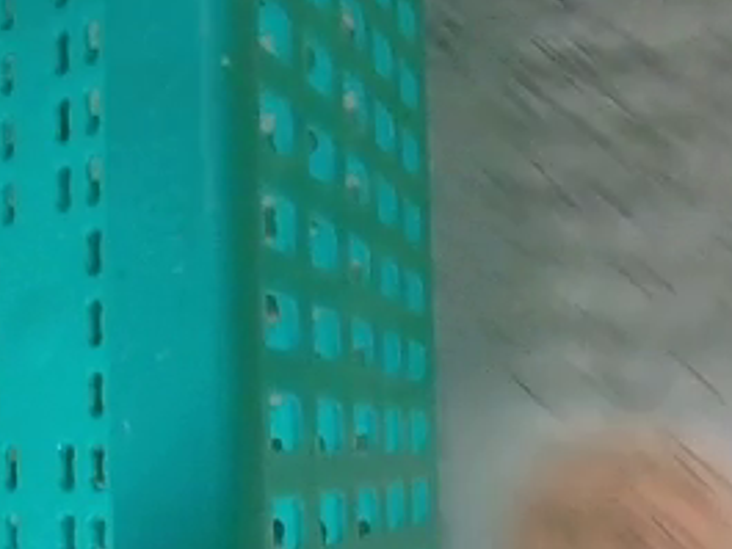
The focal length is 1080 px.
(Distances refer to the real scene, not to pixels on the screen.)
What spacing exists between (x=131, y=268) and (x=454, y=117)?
5.42 inches

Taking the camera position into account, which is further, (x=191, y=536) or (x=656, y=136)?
(x=656, y=136)

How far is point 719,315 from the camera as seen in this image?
0.184 m

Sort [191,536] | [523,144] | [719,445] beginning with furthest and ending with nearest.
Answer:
[523,144] → [719,445] → [191,536]

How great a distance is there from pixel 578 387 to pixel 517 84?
0.056m

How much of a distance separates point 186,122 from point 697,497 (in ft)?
0.427

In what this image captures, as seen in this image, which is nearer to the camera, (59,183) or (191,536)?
(191,536)

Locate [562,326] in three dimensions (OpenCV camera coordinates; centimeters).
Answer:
(3.3, 1.0, 19.4)

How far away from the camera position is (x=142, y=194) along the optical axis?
79mm

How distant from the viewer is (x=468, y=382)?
0.200 meters

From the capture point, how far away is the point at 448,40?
212 mm

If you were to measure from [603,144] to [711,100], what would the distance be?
0.058 ft

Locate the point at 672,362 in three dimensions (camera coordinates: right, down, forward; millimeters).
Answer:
(49, 15, 185)

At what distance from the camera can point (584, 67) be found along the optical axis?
0.657 feet

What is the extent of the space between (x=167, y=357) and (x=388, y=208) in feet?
0.263

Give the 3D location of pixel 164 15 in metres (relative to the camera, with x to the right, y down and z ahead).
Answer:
(-0.015, -0.019, 0.079)

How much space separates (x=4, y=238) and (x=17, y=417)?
0.119 ft

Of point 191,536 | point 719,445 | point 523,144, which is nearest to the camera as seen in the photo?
point 191,536

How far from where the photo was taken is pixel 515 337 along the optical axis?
0.198 meters

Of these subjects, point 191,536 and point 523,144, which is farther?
point 523,144

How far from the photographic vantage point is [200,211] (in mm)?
77

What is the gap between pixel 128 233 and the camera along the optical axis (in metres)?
0.079

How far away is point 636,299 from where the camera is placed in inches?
7.47
